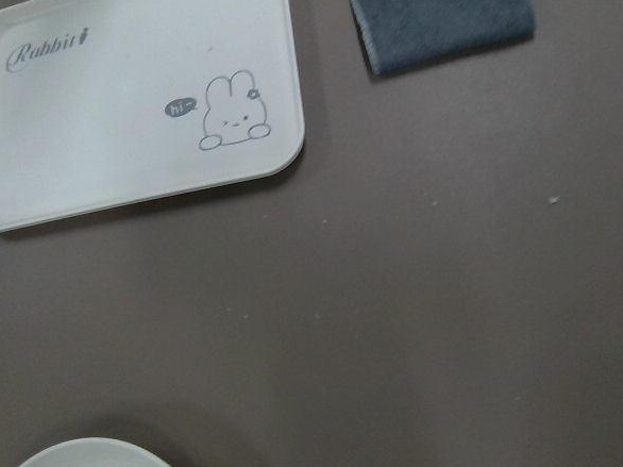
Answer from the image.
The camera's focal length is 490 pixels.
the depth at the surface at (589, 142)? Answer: Roughly 33cm
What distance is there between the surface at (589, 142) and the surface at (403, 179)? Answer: Roughly 13cm
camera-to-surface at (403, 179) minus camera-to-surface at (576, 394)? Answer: Roughly 6cm
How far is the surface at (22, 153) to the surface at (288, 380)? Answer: Roughly 31cm
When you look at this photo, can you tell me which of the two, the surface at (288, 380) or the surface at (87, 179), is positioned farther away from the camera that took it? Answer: The surface at (87, 179)
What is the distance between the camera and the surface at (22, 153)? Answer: Roughly 44cm
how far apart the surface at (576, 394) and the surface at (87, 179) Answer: Roughly 39cm
